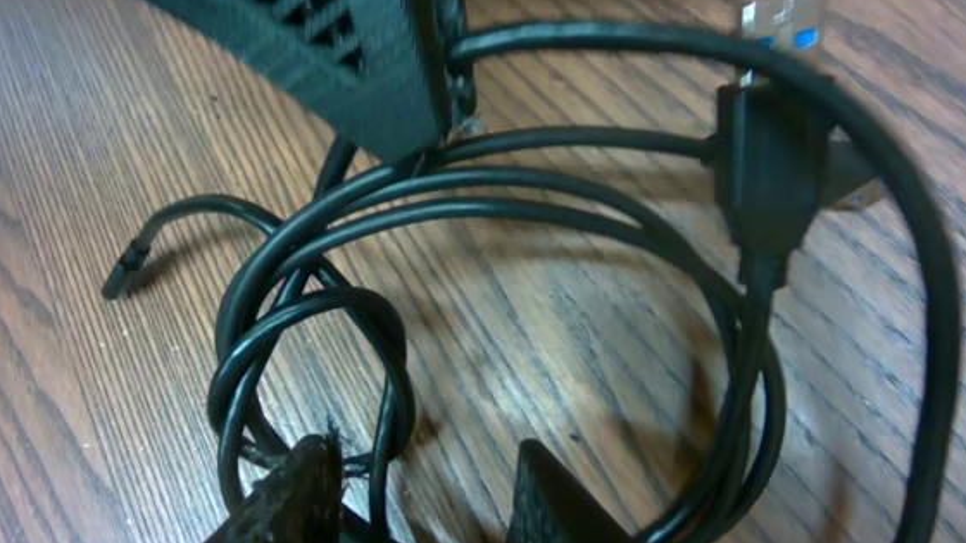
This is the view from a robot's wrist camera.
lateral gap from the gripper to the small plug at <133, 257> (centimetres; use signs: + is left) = +11
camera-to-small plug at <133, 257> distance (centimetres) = 20
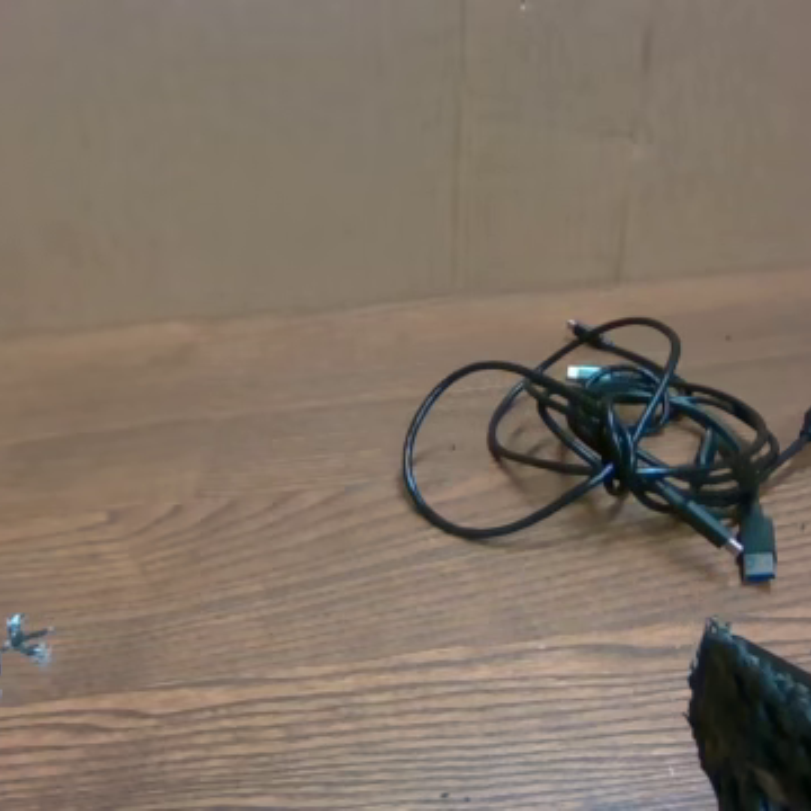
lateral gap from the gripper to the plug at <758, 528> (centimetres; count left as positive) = -19
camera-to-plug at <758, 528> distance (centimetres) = 34
